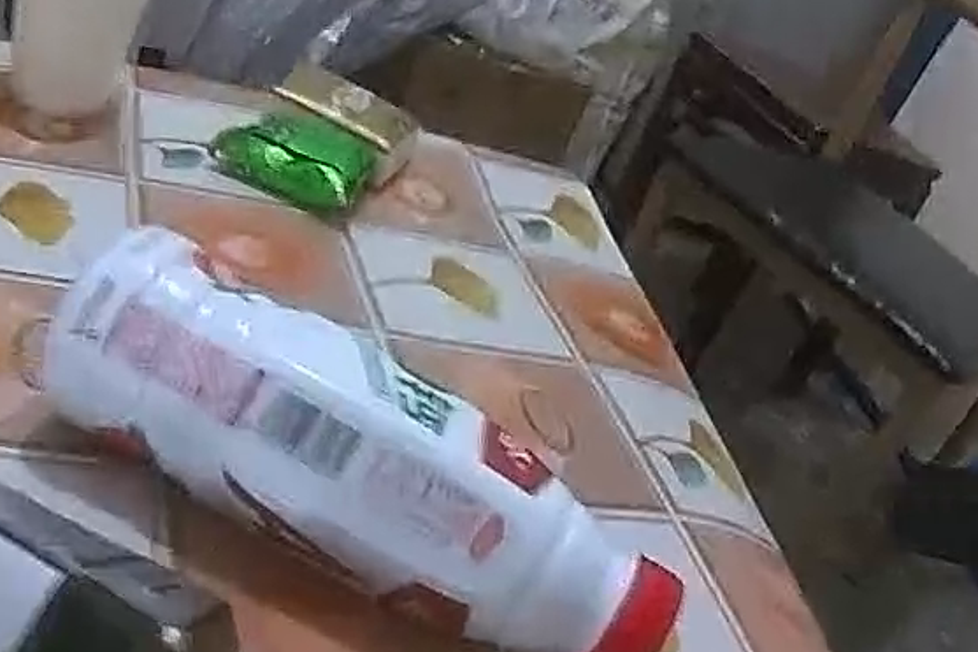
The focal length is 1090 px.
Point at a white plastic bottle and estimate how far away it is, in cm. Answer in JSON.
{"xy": [346, 456], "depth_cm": 29.1}
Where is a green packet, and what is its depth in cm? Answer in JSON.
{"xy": [302, 160], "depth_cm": 50.8}
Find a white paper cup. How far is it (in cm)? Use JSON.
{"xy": [83, 16], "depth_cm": 46.1}
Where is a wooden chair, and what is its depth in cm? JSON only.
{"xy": [899, 245], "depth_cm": 112.4}
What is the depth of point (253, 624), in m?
0.298
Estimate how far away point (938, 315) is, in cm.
99.2
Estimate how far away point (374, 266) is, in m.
0.491
